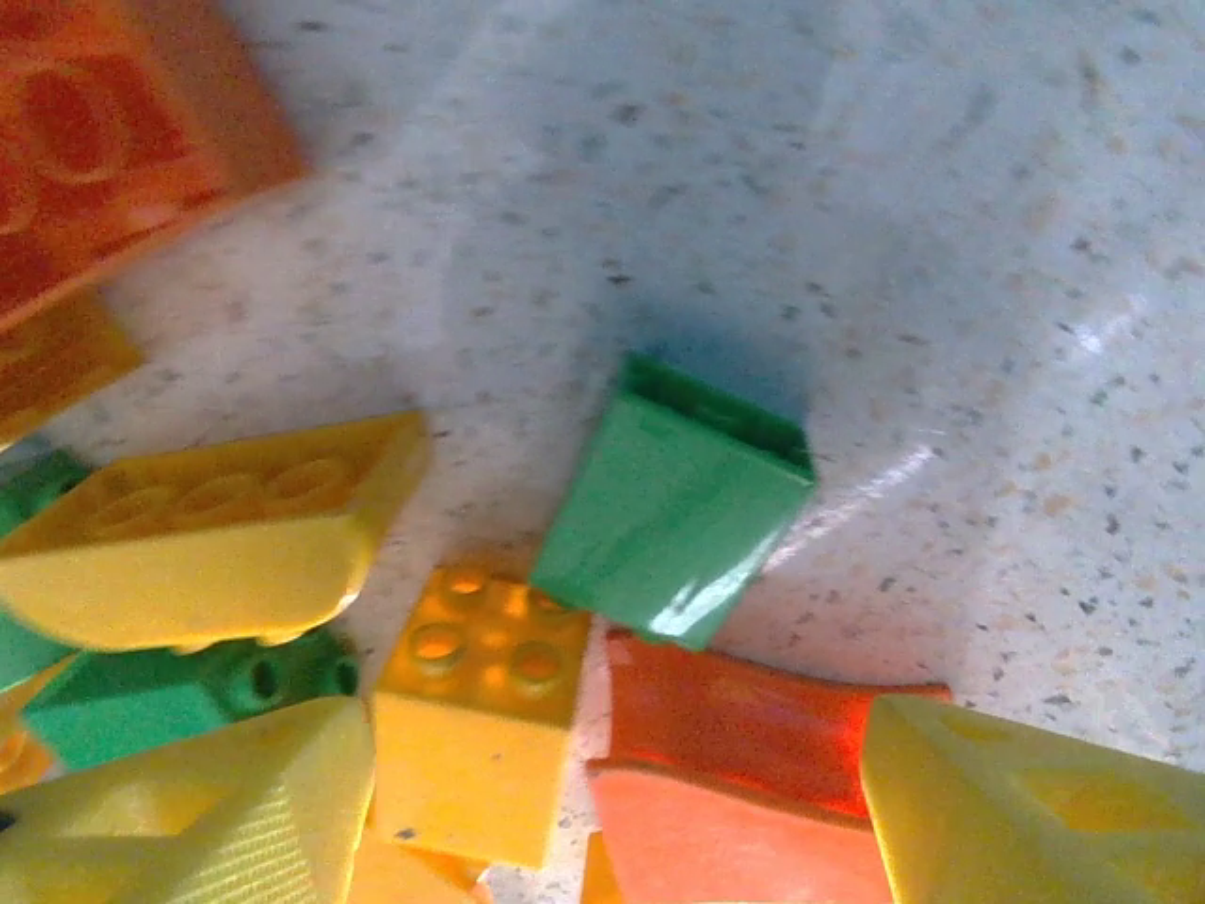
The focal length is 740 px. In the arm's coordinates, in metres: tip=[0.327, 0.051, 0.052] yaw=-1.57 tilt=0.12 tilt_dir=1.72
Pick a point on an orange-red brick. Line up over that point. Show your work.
Orange-red brick: pixel (725, 742)
Going straight down, the gripper lands at: (635, 598)
Error right in the image ≈ 0.016 m
Error up in the image ≈ -0.027 m
Image right, in the arm's axes = (cos(yaw), sin(yaw)) = (cos(-1.57), sin(-1.57)) = (0.001, -1.000)
Image up, in the arm's axes = (-sin(yaw), cos(yaw)) = (1.000, 0.001)
Move = error right · image right + error up · image up = 0.016 · (0.001, -1.000) + (-0.027) · (1.000, 0.001) = (-0.027, -0.016) m
Goal = tip + move = (0.327, 0.051) + (-0.027, -0.016) = (0.300, 0.035) m
Distance to move = √((-0.027)² + (-0.016)²) = 0.031 m
Lined up to begin with (within 0.02 m)? 0.031 ≥ 0.02, so no
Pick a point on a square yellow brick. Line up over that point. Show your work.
Square yellow brick: pixel (471, 726)
Going straight down, the gripper lands at: (635, 598)
Error right in the image ≈ -0.024 m
Error up in the image ≈ -0.015 m
Image right, in the arm's axes = (cos(yaw), sin(yaw)) = (cos(-1.57), sin(-1.57)) = (0.001, -1.000)
Image up, in the arm's axes = (-sin(yaw), cos(yaw)) = (1.000, 0.001)
Move = error right · image right + error up · image up = -0.024 · (0.001, -1.000) + (-0.015) · (1.000, 0.001) = (-0.015, 0.024) m
Goal = tip + move = (0.327, 0.051) + (-0.015, 0.024) = (0.312, 0.075) m
Distance to move = √((-0.015)² + 0.024²) = 0.028 m
Lined up to begin with (within 0.02 m)? 0.028 ≥ 0.02, so no
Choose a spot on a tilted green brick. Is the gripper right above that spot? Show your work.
Tilted green brick: pixel (674, 500)
Going straight down, the gripper lands at: (635, 598)
Error right in the image ≈ 0.006 m
Error up in the image ≈ 0.018 m
Image right, in the arm's axes = (cos(yaw), sin(yaw)) = (cos(-1.57), sin(-1.57)) = (0.001, -1.000)
Image up, in the arm's axes = (-sin(yaw), cos(yaw)) = (1.000, 0.001)
Move = error right · image right + error up · image up = 0.006 · (0.001, -1.000) + 0.018 · (1.000, 0.001) = (0.018, -0.006) m
Goal = tip + move = (0.327, 0.051) + (0.018, -0.006) = (0.345, 0.045) m
Distance to move = √(0.018² + (-0.006)²) = 0.019 m
Lined up (within 0.02 m)? 0.019 < 0.02, so yes
